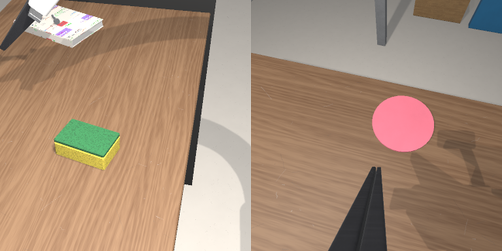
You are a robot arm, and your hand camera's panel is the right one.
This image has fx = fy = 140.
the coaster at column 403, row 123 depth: 8.7 inches
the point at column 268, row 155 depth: 8.6 inches
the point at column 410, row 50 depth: 48.0 inches
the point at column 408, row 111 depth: 9.0 inches
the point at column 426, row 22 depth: 54.6 inches
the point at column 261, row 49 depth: 51.6 inches
